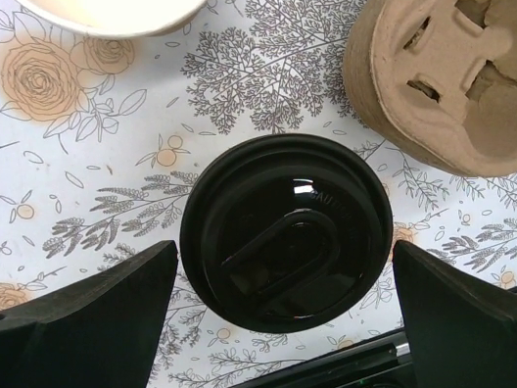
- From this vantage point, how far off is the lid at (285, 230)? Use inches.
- The depth is 5.7in.
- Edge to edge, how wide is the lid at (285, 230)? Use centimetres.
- About 8.7cm, judging by the image.
